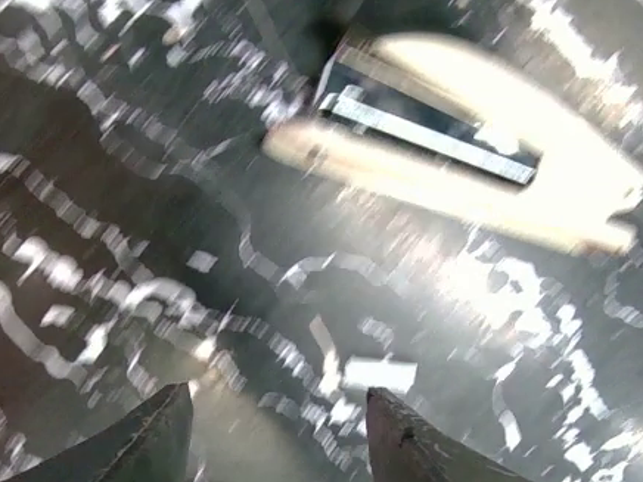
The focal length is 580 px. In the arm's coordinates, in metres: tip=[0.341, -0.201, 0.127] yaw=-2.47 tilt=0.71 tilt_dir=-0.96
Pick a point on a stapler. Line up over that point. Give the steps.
Stapler: pixel (419, 118)
Spot straight below the gripper: (265, 330)
Error right in the image ≈ 0.060 m
Error up in the image ≈ 0.089 m
Image right, in the arm's axes = (cos(yaw), sin(yaw)) = (cos(-2.47), sin(-2.47)) = (-0.783, -0.622)
Image up, in the arm's axes = (-sin(yaw), cos(yaw)) = (0.622, -0.783)
Move = error right × image right + error up × image up = 0.060 × (-0.783, -0.622) + 0.089 × (0.622, -0.783) = (0.008, -0.107) m
Goal = tip + move = (0.341, -0.201) + (0.008, -0.107) = (0.349, -0.308) m
Distance to move = √(0.008² + (-0.107)²) = 0.107 m
Lined up before moving (within 0.02 m)? 0.107 ≥ 0.02, so no
